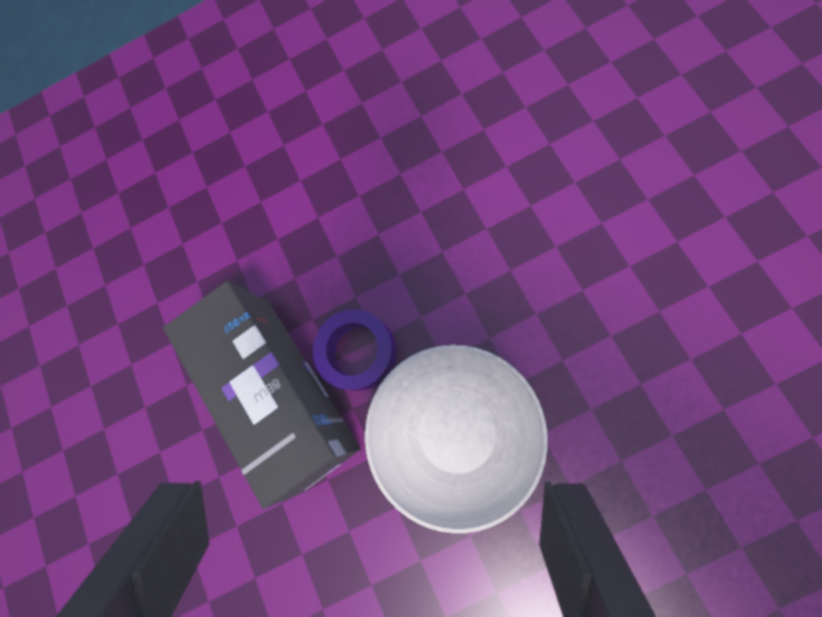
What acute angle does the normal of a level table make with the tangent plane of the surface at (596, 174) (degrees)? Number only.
90
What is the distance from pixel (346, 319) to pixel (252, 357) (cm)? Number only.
6
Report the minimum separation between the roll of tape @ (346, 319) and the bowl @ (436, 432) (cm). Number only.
1
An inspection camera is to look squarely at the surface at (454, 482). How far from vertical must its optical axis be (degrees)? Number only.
40
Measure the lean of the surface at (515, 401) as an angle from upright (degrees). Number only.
41
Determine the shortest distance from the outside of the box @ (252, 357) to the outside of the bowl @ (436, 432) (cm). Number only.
1
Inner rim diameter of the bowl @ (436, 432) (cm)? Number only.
9
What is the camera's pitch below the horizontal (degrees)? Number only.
75
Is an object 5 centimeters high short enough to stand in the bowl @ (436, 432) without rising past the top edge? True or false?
False.
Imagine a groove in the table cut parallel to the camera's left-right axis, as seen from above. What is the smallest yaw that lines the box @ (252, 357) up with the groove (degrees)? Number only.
55
